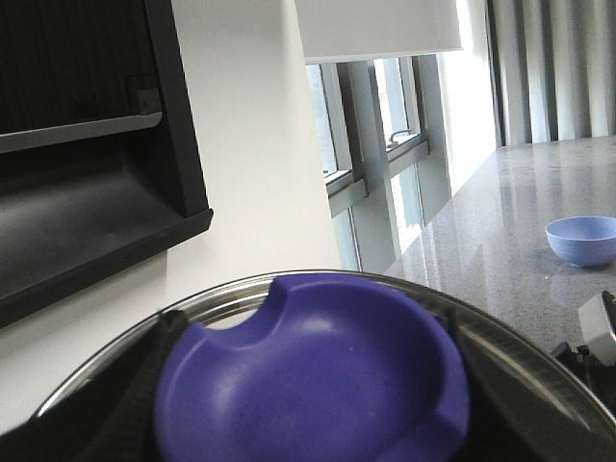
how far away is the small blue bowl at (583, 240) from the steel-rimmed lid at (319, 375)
0.924 m
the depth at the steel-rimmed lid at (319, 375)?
0.106 m
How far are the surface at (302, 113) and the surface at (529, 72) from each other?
1.893 m
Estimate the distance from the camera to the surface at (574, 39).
2.141 m
